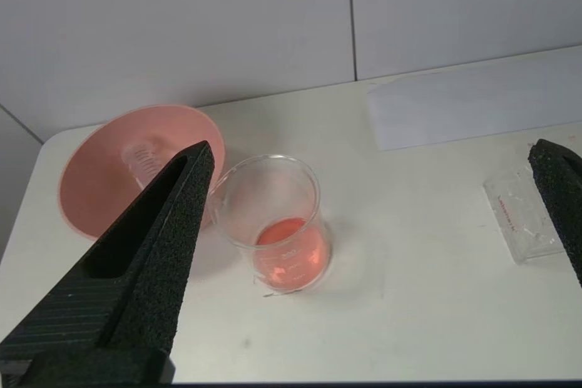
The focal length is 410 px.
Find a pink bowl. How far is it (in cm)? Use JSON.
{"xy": [97, 188], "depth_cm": 39.1}
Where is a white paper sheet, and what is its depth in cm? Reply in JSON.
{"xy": [556, 88], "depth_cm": 47.2}
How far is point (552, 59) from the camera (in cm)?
49.9
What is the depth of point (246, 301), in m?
0.361
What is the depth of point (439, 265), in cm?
36.7
